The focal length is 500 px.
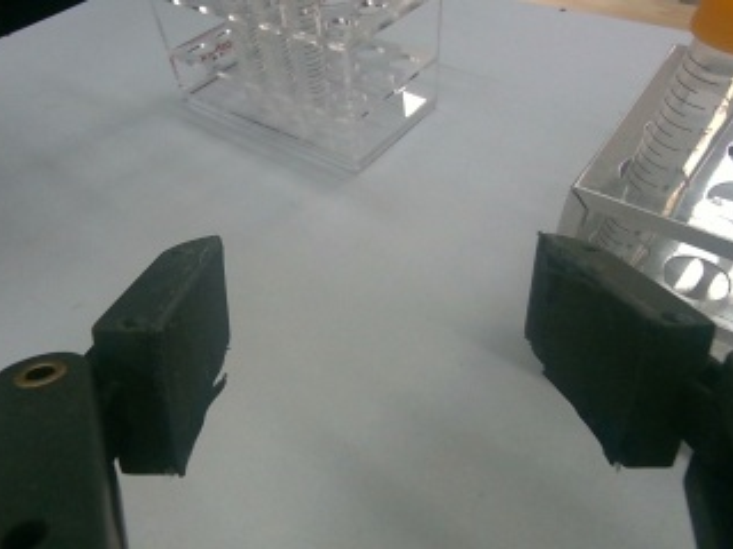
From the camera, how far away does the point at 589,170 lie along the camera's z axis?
0.15 meters

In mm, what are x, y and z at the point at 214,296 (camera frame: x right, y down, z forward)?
(-29, 4, 92)

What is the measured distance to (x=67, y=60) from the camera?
15.04 inches

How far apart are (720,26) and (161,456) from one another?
0.14m

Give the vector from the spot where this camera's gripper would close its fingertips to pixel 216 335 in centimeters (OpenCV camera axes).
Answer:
(-3.2, 0.3, -2.0)

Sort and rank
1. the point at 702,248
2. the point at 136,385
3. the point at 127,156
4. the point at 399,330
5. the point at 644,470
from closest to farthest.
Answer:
the point at 136,385 < the point at 702,248 < the point at 644,470 < the point at 399,330 < the point at 127,156

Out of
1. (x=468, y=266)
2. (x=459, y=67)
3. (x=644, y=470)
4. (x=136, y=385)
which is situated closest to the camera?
(x=136, y=385)

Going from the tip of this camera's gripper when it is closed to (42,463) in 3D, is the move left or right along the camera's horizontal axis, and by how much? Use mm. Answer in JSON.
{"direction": "left", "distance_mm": 39}

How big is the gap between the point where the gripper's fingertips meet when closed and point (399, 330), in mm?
92

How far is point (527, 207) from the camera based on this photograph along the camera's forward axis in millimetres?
247

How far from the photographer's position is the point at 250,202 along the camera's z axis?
26.0 centimetres

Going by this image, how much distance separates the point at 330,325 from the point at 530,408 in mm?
82

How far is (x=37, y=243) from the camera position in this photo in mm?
247

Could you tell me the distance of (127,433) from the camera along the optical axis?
71mm

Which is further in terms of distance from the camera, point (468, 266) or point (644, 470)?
point (468, 266)

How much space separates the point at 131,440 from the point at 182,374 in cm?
1.2

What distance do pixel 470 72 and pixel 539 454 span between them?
257mm

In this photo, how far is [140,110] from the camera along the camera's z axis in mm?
327

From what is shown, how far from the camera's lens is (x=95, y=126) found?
317 millimetres

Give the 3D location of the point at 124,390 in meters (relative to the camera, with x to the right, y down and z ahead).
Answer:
(-0.035, 0.017, 0.070)

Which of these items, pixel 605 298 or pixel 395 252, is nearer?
pixel 605 298

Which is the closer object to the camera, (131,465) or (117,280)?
(131,465)

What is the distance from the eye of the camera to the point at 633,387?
0.08m

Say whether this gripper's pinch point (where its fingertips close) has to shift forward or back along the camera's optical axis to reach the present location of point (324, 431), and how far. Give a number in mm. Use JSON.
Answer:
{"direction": "forward", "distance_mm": 64}

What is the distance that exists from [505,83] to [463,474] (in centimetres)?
25.3

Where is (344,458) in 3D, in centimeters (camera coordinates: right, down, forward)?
(-0.8, 6.3, 17.0)

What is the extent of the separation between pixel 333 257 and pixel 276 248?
0.03 meters
